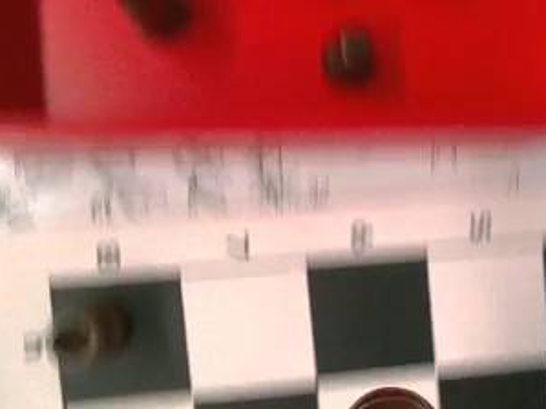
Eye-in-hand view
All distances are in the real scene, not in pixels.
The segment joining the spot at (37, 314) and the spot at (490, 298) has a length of 5 inches.
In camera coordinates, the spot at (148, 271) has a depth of 9 inches.
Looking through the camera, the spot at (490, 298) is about 9 inches away.
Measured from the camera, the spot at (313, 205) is 9 inches away.
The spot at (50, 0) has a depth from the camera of 9 inches.
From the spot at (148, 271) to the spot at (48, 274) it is 1 inch.
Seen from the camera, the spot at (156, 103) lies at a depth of 9 inches.
